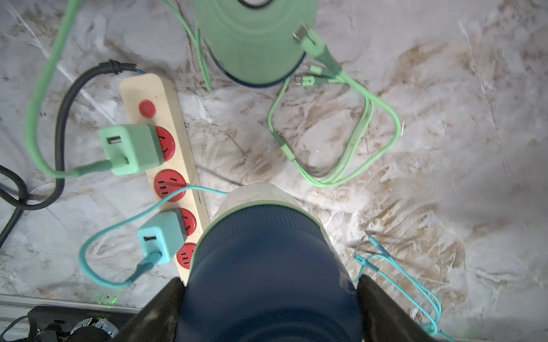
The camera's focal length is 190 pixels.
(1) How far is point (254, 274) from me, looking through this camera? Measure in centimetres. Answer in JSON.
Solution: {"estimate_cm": 6.9}
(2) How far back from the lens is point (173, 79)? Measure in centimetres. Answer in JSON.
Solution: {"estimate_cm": 22.4}
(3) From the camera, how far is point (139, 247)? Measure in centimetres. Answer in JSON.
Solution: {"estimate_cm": 27.3}
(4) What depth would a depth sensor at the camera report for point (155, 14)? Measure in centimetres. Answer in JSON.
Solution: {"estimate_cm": 20.7}
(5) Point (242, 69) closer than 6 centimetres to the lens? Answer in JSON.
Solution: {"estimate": false}
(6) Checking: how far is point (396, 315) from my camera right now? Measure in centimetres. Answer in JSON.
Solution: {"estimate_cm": 6.7}
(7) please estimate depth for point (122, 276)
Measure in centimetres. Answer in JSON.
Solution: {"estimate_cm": 28.3}
